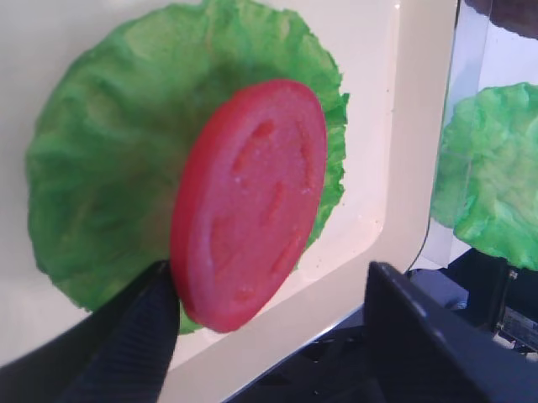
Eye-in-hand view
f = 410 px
For a student exercise: find the displacement, in the gripper frame, from the fingertips to the lettuce @ column 122, row 119.
1: left by 4 cm / down by 4 cm / forward by 1 cm
2: left by 4 cm / up by 4 cm / forward by 1 cm
3: right by 4 cm / up by 4 cm / forward by 1 cm
4: right by 4 cm / down by 4 cm / forward by 1 cm
2
Is my end effector aligned on the tomato slice inside 5 cm?
1: No
2: Yes
2
